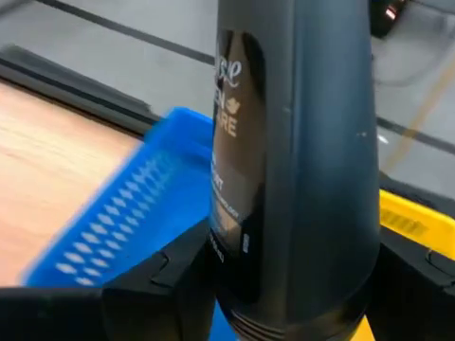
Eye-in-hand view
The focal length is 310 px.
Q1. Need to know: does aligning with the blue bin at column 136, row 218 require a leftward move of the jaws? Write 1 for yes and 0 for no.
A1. 1

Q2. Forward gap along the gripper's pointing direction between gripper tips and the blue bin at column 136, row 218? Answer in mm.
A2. 108 mm

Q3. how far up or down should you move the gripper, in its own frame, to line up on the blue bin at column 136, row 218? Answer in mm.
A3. down 58 mm

